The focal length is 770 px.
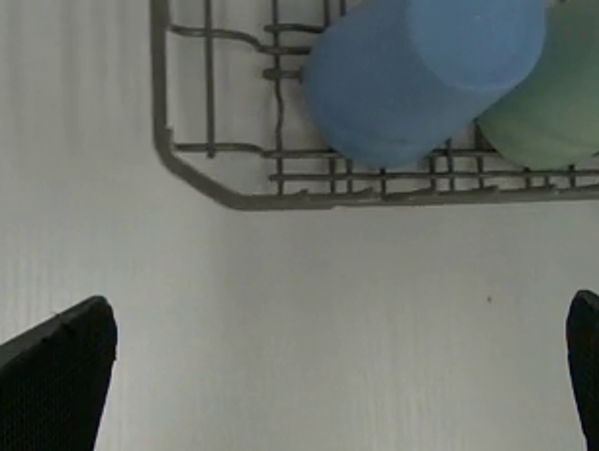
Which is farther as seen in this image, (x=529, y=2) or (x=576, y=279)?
(x=576, y=279)

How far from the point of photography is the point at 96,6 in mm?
412

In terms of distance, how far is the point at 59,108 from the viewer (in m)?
0.409

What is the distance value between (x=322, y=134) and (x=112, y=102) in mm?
112

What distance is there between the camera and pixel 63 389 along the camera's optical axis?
12.6 cm

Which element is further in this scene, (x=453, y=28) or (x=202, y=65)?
(x=202, y=65)

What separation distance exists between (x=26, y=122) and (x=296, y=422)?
0.214 metres

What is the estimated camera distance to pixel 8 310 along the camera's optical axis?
40.3cm

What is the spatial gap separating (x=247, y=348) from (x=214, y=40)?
168mm

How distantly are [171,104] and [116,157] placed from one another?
0.040m

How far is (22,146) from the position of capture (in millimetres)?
406

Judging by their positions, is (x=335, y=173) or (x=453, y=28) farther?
(x=335, y=173)

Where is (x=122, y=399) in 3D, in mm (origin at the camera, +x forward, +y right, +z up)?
(409, -92, -91)

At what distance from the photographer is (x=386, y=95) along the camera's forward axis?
32.5 cm

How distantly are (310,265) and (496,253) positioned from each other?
10.9 cm

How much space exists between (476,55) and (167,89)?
0.187m

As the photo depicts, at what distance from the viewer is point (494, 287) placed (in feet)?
1.437

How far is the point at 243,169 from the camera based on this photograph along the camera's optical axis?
1.378ft

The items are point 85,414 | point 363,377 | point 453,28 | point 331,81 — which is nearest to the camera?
point 85,414

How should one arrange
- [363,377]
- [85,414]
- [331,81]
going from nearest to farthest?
[85,414] < [331,81] < [363,377]

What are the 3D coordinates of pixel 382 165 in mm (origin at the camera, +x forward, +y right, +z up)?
(408, 45, 32)

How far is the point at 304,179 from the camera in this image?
416 mm

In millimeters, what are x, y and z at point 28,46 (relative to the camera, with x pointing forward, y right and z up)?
(407, -141, 94)
